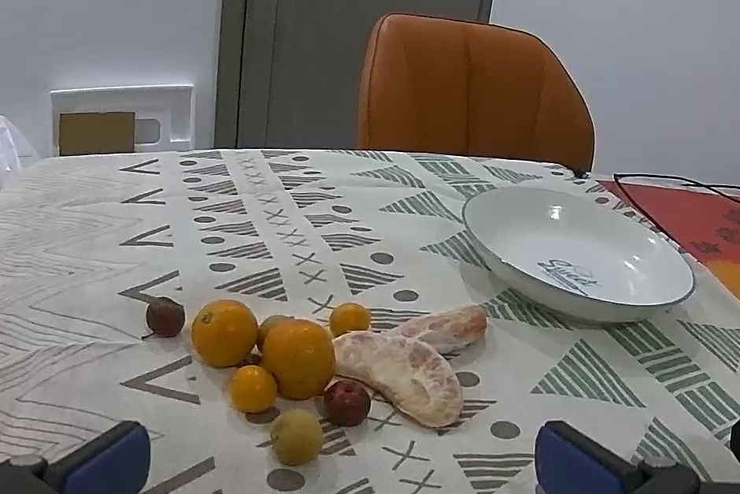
the dark fruit at (345, 399) distance from lens = 296 millimeters
the yellow-green fruit at (297, 430) breadth = 25 millimeters
the yellow-green fruit at (297, 430)/the white bowl farther from lens = the white bowl
